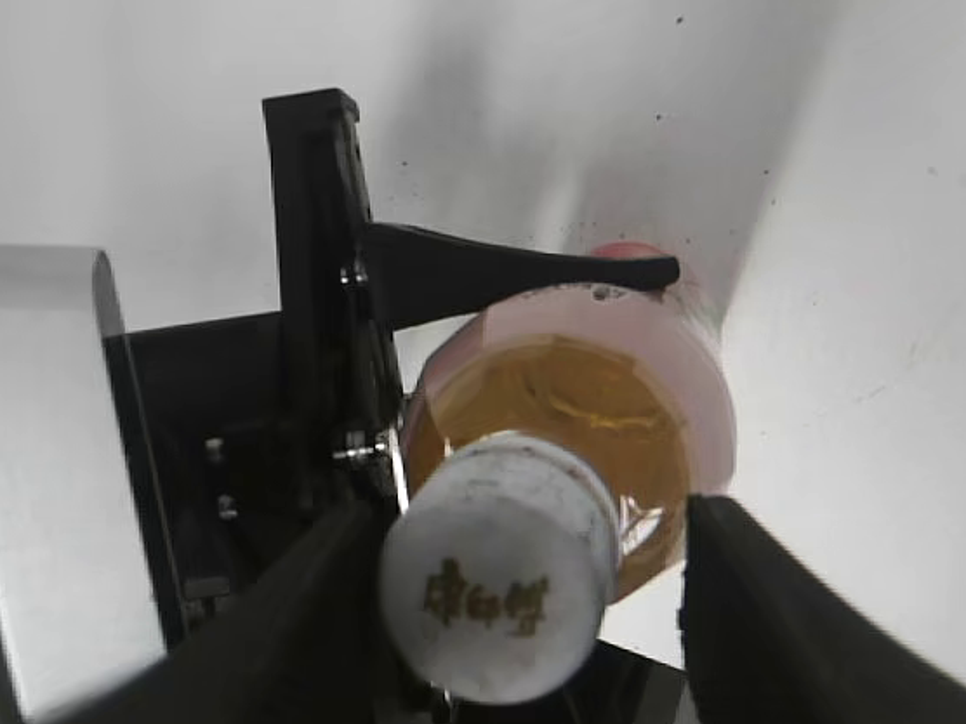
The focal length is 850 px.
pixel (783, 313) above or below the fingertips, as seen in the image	above
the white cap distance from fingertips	2.8 cm
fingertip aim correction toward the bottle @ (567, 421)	0.6 cm right, 1.4 cm up
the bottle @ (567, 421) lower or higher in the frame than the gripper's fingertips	higher
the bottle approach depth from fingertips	1.7 cm
